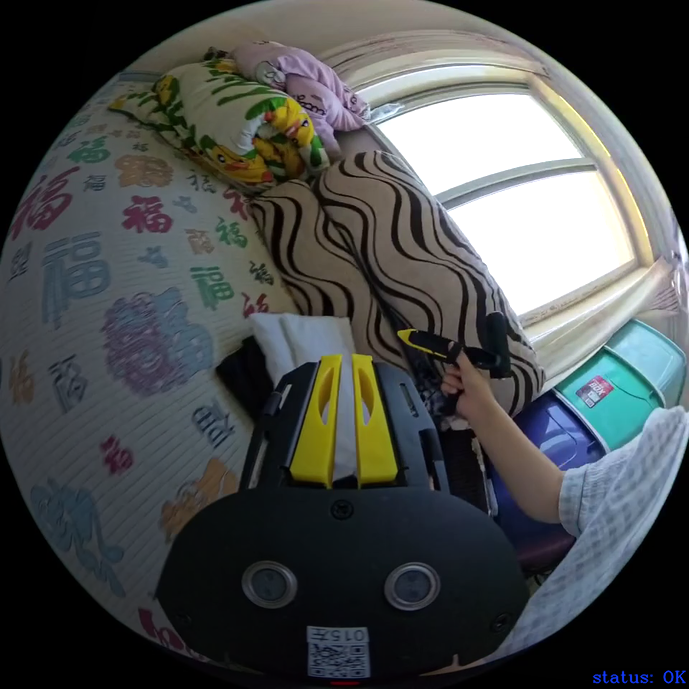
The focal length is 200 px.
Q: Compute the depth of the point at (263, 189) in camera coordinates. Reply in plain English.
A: It's 44.8 cm away.
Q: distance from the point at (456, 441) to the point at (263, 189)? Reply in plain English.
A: About 93.0 cm.
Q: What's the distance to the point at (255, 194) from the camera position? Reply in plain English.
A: 45.3 cm from the camera.
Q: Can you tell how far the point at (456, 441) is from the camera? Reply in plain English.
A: Its depth is about 49.7 cm.
